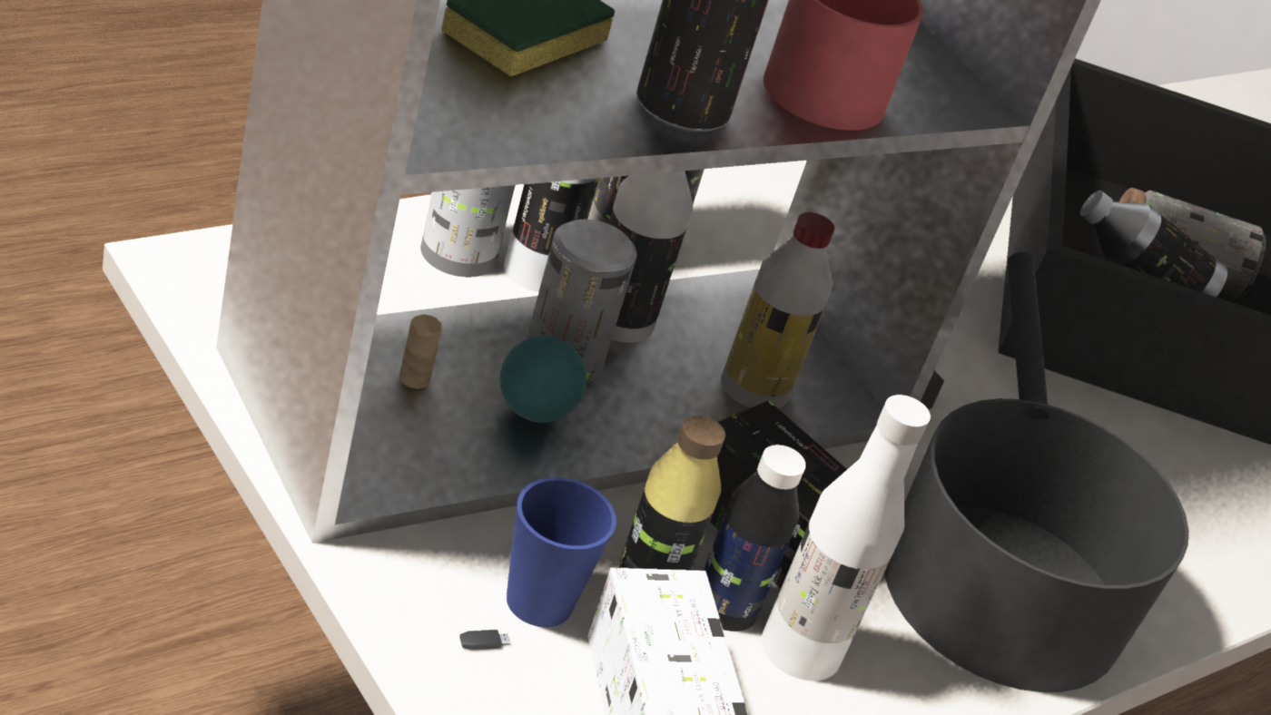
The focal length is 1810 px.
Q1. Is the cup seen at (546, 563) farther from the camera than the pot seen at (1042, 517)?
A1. No

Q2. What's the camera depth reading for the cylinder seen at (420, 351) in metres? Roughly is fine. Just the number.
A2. 1.4

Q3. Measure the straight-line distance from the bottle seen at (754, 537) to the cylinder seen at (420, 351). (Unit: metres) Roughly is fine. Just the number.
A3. 0.3

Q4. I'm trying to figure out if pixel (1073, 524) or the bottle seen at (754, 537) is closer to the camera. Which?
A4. bottle seen at (754, 537)

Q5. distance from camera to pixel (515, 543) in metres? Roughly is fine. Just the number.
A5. 1.2

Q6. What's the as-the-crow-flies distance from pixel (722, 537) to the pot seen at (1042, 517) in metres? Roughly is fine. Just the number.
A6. 0.3

